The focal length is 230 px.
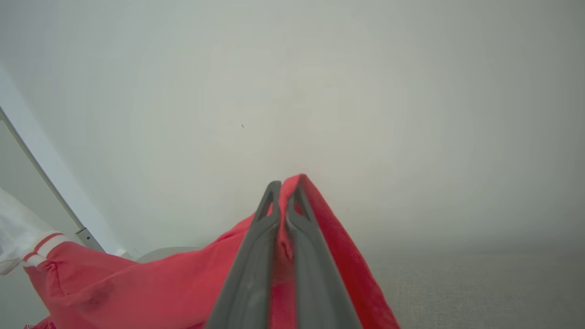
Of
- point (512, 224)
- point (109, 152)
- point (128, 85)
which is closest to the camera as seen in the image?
point (512, 224)

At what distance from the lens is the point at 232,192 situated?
625 mm

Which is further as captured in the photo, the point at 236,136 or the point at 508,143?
the point at 236,136

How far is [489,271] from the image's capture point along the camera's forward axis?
0.960ft

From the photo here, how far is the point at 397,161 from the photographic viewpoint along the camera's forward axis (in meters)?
0.422

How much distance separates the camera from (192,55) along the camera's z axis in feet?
1.647

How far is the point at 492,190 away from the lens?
37.8 centimetres

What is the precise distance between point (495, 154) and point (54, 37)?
1.150m

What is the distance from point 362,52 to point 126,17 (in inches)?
22.51

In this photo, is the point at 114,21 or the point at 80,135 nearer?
the point at 114,21

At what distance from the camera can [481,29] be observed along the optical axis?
30.1 centimetres

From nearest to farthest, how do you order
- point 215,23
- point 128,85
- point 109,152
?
point 215,23 → point 128,85 → point 109,152

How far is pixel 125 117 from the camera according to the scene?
2.195ft

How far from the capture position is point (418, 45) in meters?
0.338

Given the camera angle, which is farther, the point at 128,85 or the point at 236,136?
the point at 128,85

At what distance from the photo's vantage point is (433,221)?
17.41 inches

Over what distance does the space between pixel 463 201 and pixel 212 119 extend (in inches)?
22.36

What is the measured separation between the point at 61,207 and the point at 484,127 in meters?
1.396

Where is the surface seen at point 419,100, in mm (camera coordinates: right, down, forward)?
(208, -136, 368)

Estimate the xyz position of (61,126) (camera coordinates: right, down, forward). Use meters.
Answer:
(-0.859, -0.205, 0.781)

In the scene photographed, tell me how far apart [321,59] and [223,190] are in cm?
42.2

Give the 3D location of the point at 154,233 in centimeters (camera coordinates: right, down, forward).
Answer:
(-56.6, 20.7, 89.2)

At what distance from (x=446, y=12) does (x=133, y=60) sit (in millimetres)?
696
